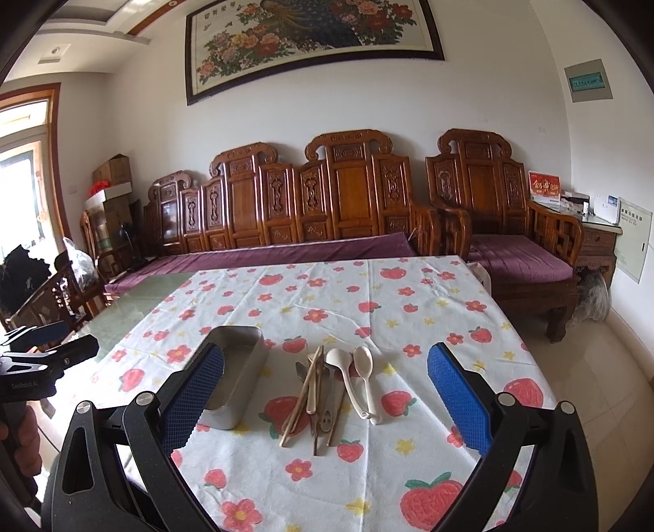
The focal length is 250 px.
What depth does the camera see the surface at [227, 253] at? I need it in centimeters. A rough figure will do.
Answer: 152 cm
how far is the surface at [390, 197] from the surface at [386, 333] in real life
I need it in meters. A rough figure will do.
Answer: 1.08 m
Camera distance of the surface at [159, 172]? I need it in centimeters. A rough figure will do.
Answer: 162 cm
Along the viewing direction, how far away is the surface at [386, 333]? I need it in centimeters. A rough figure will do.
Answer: 49 cm
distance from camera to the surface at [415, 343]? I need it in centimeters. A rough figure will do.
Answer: 45 cm
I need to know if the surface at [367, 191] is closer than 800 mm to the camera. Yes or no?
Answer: No
